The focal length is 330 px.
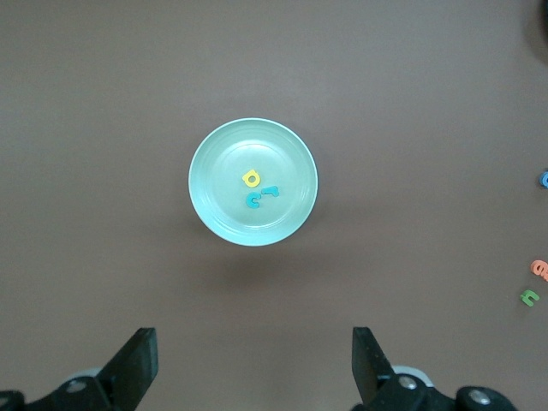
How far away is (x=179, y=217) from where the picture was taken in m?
0.54

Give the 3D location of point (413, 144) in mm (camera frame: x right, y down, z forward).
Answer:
(219, -103, 526)

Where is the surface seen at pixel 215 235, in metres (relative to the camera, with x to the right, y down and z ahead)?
(-0.101, 0.044, 0.548)

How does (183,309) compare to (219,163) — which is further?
(183,309)

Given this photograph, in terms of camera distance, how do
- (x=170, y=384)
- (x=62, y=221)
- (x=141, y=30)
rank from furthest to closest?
(x=170, y=384), (x=62, y=221), (x=141, y=30)

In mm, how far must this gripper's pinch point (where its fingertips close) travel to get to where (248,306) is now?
423

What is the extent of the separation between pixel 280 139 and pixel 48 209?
1.293ft

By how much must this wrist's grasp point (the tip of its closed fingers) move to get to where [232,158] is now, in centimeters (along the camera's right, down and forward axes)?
(-5.9, -14.1, 35.6)

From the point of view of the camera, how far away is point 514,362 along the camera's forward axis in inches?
23.58

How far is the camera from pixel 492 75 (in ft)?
1.67

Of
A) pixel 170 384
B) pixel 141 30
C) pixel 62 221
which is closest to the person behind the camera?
pixel 141 30

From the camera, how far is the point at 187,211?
0.54 m

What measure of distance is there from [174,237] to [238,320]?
18.2 cm

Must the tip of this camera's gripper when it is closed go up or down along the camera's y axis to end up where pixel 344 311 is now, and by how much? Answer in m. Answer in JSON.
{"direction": "down", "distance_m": 0.115}

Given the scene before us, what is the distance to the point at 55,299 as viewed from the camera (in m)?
0.56

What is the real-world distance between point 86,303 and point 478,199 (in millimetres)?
684

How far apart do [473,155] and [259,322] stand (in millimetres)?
450

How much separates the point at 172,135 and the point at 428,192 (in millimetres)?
421

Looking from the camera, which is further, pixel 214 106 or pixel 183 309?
pixel 183 309

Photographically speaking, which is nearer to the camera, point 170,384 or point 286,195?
point 286,195

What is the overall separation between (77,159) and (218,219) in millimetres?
244

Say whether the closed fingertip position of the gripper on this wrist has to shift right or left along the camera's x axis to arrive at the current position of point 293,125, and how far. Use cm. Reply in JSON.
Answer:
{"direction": "right", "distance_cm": 3.6}

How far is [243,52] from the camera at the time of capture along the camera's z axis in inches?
19.61

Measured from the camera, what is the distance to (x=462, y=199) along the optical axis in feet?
1.78

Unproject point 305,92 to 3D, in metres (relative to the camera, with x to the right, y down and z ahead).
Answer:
(0.044, -0.180, 0.510)

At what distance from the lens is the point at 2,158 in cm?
52.1

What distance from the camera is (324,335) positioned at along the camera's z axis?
1.914 ft
